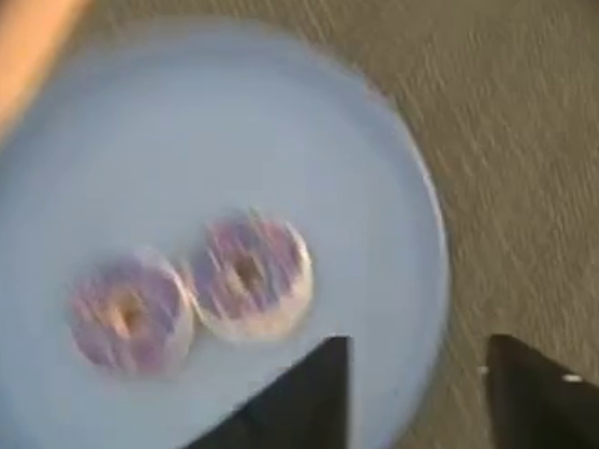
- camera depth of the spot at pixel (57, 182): 25.7 centimeters
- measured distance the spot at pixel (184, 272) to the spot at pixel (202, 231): 1.8 centimeters
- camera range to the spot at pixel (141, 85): 25.9 centimeters
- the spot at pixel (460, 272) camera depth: 23.3 centimeters
